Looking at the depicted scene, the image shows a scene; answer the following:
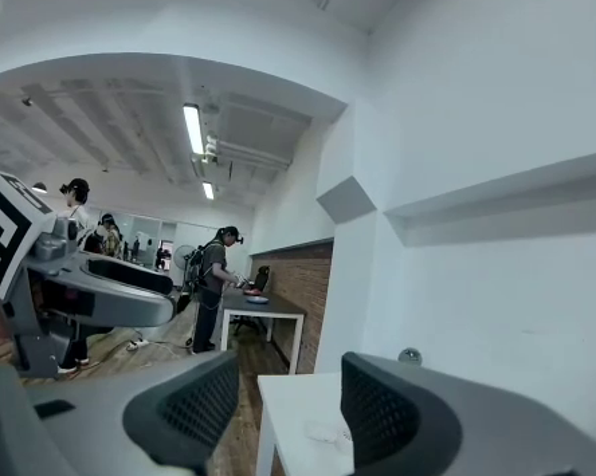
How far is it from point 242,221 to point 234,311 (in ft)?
11.167

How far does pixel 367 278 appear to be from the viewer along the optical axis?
907 millimetres

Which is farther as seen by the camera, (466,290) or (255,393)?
(255,393)

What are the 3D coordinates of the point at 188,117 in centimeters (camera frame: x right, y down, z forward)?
(-140.5, -159.6, 225.6)

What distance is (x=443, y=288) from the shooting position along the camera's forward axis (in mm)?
700

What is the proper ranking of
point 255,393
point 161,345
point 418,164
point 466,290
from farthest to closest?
point 161,345, point 255,393, point 418,164, point 466,290

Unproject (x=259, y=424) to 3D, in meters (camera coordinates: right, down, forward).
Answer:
(-0.269, 1.326, 1.096)

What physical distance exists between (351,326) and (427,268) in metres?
0.454

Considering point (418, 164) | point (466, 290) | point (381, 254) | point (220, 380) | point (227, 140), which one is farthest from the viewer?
point (227, 140)

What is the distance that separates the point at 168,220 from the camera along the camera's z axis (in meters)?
4.205

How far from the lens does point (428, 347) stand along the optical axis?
68.5 centimetres

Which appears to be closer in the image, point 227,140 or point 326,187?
point 326,187

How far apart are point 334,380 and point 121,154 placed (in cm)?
539.5

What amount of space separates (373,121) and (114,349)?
304.6 cm

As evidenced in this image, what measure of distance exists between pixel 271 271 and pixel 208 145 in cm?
232.8

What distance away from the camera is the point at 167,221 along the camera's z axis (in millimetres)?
4196

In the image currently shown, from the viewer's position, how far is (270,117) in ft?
8.201

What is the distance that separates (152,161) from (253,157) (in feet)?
9.498

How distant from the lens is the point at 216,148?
2.809 meters

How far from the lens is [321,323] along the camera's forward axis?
1.629m

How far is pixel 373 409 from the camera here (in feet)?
0.197

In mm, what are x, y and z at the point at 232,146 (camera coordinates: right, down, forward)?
(-945, -1350, 2785)

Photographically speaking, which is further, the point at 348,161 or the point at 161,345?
the point at 161,345
